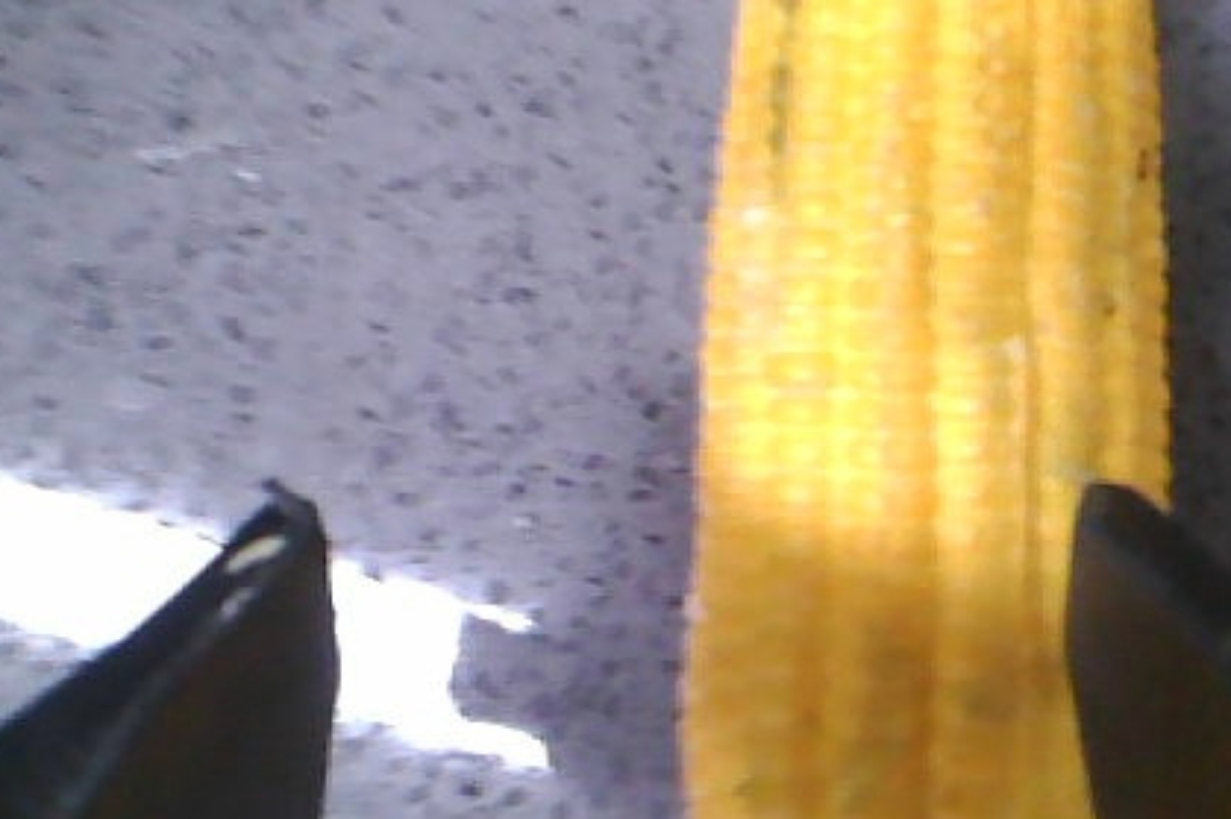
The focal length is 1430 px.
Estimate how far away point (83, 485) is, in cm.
19.6
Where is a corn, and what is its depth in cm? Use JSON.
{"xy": [935, 295], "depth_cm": 14.2}
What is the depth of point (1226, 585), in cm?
9.6
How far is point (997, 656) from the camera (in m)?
0.135
